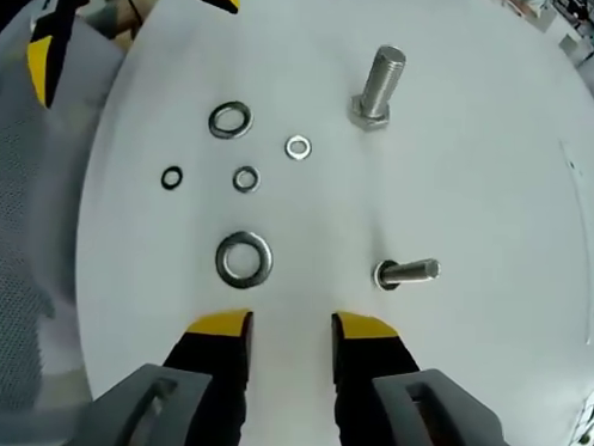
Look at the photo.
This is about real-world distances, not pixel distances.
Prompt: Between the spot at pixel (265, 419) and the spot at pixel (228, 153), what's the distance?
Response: About 18.6 cm.

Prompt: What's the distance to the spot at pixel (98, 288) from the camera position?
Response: About 14.5 cm.

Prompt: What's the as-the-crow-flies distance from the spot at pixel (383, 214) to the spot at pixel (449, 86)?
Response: About 16.6 cm.

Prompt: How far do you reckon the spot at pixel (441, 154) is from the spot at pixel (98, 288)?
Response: About 28.8 cm.

